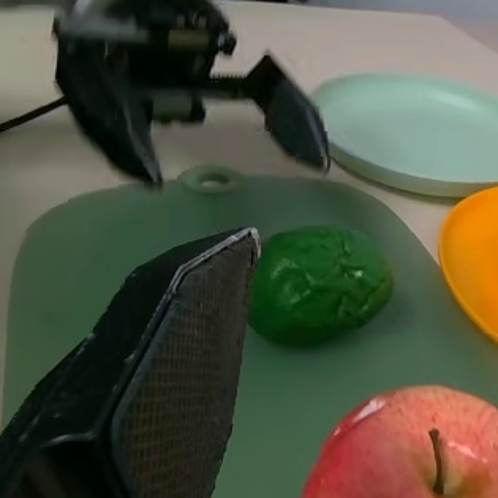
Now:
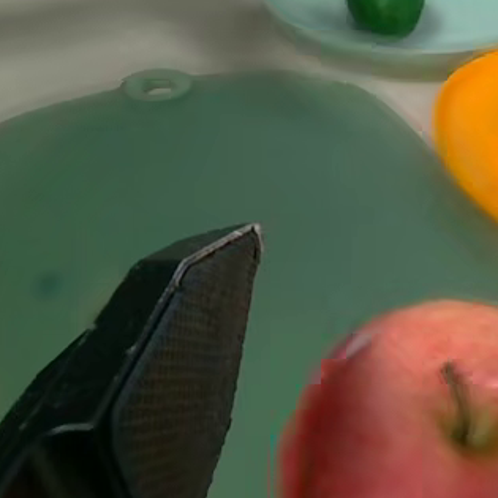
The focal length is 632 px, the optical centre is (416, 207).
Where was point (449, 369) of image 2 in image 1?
[434, 435]
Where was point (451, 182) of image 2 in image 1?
[448, 294]
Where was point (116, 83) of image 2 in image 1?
[178, 173]
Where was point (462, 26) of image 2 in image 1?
[473, 158]
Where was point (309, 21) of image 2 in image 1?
[343, 138]
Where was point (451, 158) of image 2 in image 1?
[451, 275]
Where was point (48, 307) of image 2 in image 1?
hidden
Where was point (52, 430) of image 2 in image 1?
on the gripper
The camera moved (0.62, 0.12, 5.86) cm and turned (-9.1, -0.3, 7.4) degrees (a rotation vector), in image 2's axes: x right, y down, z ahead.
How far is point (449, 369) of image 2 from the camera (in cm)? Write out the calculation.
Match in image 1: (434, 435)
Lens distortion: small
With the camera's turn undone = (434, 435) rotated by (9.1, 0.3, -7.4) degrees = (458, 323)
Shift in y = 323 − 369 = -46 px
Pixels from centre = 323 − 207 = 116 px
Depth = (focal length × move down − pixels from centre × move ahead) / shift = (632 × 0.12 − 116 × 5.86) / (-46) = (75.84 − 679.76) / (-46) = -603.92 / (-46) = 13.1 cm
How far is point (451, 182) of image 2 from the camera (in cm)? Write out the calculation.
Match in image 1: (448, 294)
Lens distortion: small
With the camera's turn undone = (448, 294) rotated by (9.1, 0.3, -7.4) degrees = (455, 188)
Shift in y = 188 − 182 = 6 px, too small to triangulate
Estimated depth ≈ 29.0 cm
